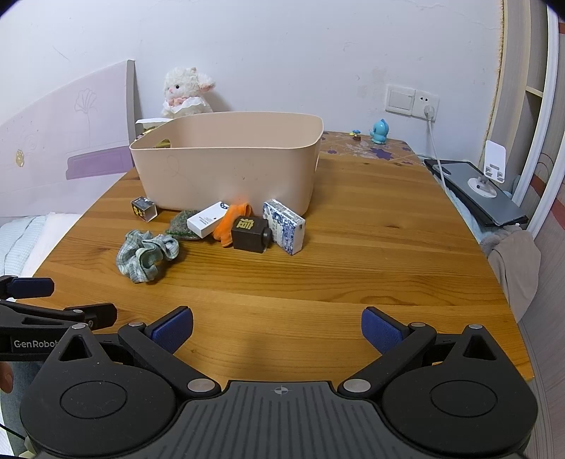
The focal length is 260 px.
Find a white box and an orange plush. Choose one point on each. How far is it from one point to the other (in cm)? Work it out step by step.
White box: at (203, 224), depth: about 31.6 cm
Orange plush: at (222, 233), depth: about 32.5 cm
Difference across the image: about 2.6 cm
Depth difference = 32.5 - 31.6 = 0.9 cm
Total distance = sqrt(difference across the image^2 + depth difference^2) = sqrt(2.6^2 + 0.9^2) = 2.8 cm
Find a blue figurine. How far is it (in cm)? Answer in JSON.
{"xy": [379, 131], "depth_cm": 62.5}
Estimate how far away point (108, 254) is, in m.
0.326
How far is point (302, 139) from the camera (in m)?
0.454
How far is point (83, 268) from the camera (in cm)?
30.4
